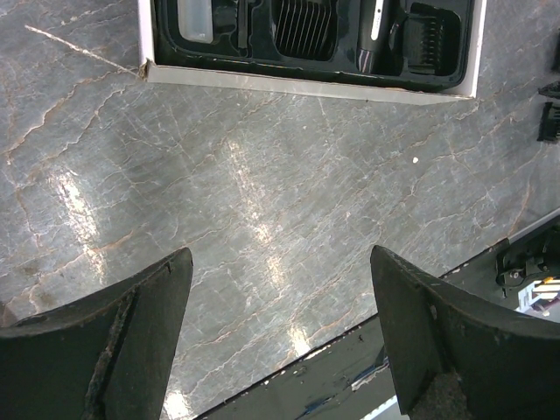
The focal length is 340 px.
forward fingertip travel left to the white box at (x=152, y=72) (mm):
124
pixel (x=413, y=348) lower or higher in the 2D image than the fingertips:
lower
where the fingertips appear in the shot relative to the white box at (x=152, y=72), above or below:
below
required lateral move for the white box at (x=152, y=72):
left
